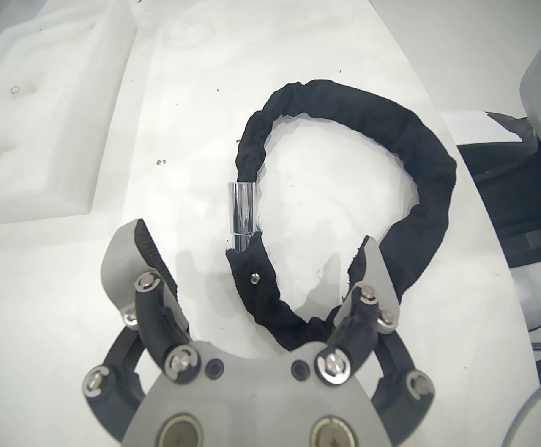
Can you tell how far the spot at pixel column 139, row 105 is from the camera?
[A] 12.8 in
[B] 8.7 in
B
Give me the depth of the spot at pixel column 320, row 108.
[A] 7.5 in
[B] 14.8 in
[C] 3.8 in
A
Which is farther from the spot the photo was taken from, the spot at pixel column 353, row 142 or the spot at pixel column 299, row 274?
[A] the spot at pixel column 353, row 142
[B] the spot at pixel column 299, row 274
A
Length of the straight line joining the spot at pixel column 299, row 274 and the spot at pixel column 353, row 142?
[A] 1.2 in
[B] 5.4 in
[C] 2.5 in
[D] 11.6 in
B
Give me the depth of the spot at pixel column 351, row 369.
[A] 1.4 in
[B] 2.3 in
B
Roughly how far is the spot at pixel column 320, row 108 from the spot at pixel column 394, row 342 in the actual scene?
[A] 4.9 in
[B] 7.7 in
B
Which is farther from the spot the photo was taken from, the spot at pixel column 394, row 342 or the spot at pixel column 250, row 94?
[A] the spot at pixel column 394, row 342
[B] the spot at pixel column 250, row 94
B
I want to know how far the spot at pixel column 250, row 94 is from the spot at pixel column 139, row 105.
[A] 4.9 in
[B] 9.5 in
[C] 2.6 in
A
